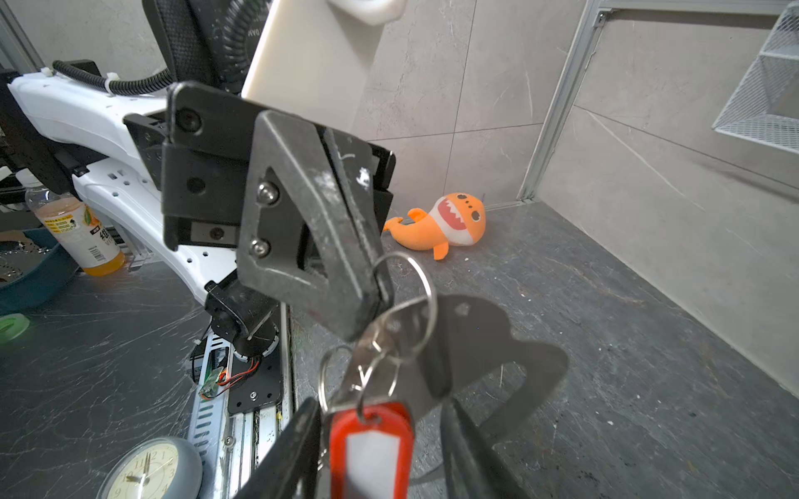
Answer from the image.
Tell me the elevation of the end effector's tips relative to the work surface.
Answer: 31 centimetres.
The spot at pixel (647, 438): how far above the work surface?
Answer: 0 centimetres.
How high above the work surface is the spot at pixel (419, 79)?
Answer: 28 centimetres.
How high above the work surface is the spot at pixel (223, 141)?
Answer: 37 centimetres.
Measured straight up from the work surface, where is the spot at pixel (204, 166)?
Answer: 36 centimetres.
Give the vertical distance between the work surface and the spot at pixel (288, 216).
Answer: 35 centimetres.
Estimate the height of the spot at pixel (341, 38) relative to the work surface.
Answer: 40 centimetres.
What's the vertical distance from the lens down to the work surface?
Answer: 41 centimetres.
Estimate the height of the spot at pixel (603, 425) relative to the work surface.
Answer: 0 centimetres.
